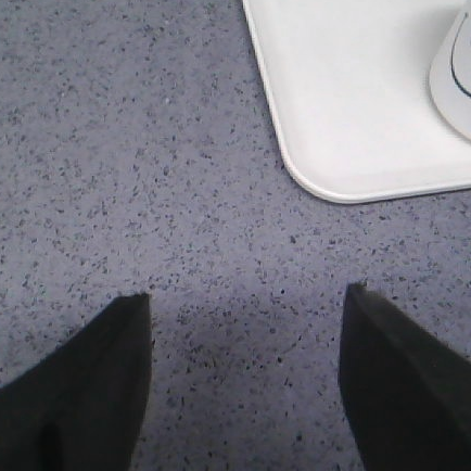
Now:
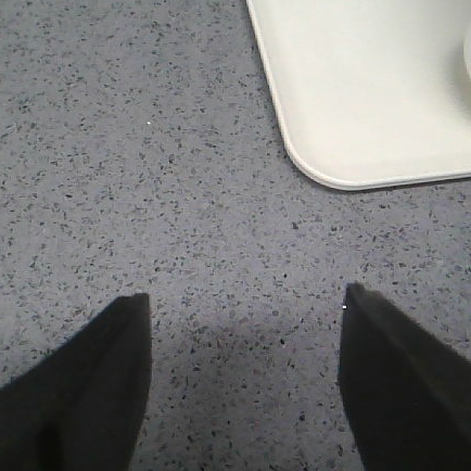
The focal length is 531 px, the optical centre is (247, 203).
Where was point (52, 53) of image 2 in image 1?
[42, 61]
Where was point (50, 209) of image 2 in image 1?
[42, 226]
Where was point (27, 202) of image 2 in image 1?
[19, 218]
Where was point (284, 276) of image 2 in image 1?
[282, 292]
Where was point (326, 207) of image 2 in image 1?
[324, 220]
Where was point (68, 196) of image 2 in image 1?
[61, 212]
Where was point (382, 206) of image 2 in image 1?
[382, 218]
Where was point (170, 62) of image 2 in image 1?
[164, 68]
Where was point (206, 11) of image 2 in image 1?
[201, 13]
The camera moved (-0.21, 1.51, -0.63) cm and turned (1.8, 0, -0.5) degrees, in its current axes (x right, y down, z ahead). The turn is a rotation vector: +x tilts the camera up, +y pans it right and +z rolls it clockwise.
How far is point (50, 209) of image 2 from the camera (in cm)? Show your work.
In image 1: (42, 226)
Lens distortion: small
With the camera's turn undone = (42, 226) rotated by (-1.8, 0, 0.5) degrees = (41, 241)
Parallax in y = 241 - 209 = 32 px
Pixels from centre = 241 - 203 = 38 px
Depth = (focal length * move down - pixels from centre * move ahead) / parallax = (531 * 1.51 - 38 * (-0.63)) / 32 = (801.81 - (-23.94)) / 32 = 825.75 / 32 = 25.8 cm
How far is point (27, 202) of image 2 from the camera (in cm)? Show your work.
In image 1: (19, 218)
Lens distortion: small
With the camera's turn undone = (19, 218) rotated by (-1.8, 0, 0.5) degrees = (19, 233)
Parallax in y = 233 - 202 = 31 px
Pixels from centre = 233 - 203 = 30 px
Depth = (focal length * move down - pixels from centre * move ahead) / parallax = (531 * 1.51 - 30 * (-0.63)) / 31 = (801.81 - (-18.9)) / 31 = 820.71 / 31 = 26.5 cm
